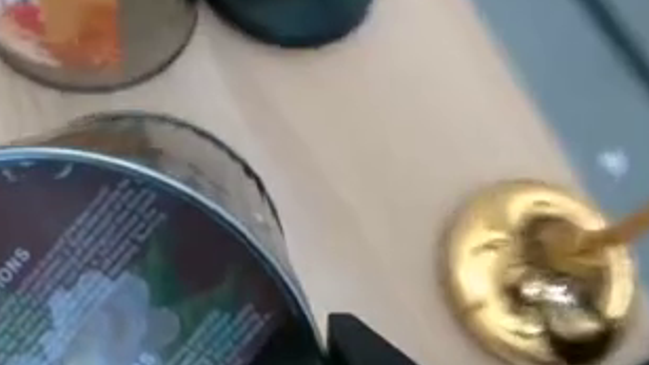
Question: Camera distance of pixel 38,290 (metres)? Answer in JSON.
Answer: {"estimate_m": 0.115}

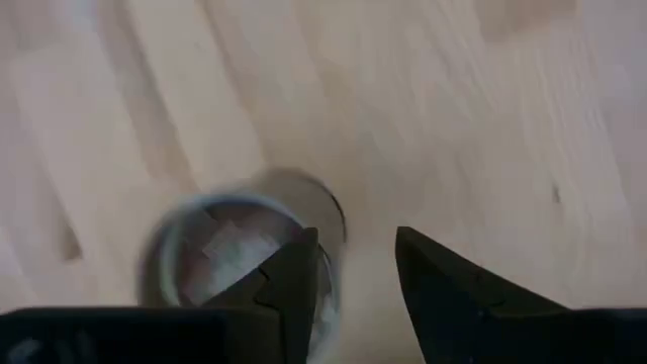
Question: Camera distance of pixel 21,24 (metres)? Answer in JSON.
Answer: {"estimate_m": 0.212}

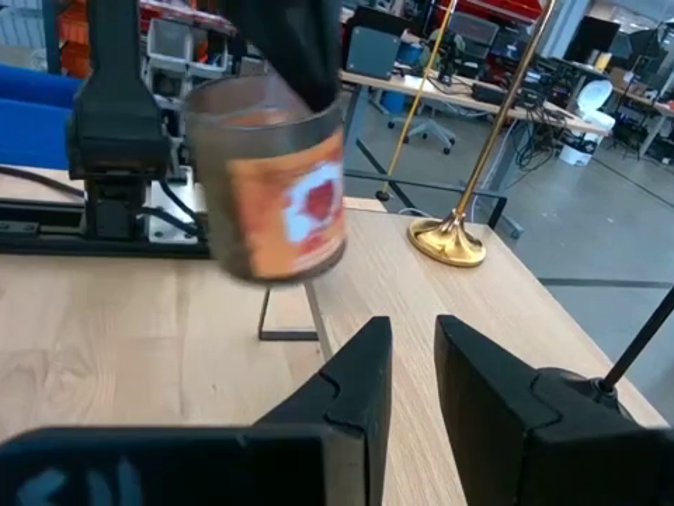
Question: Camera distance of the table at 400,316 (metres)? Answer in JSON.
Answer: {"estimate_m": 0.278}

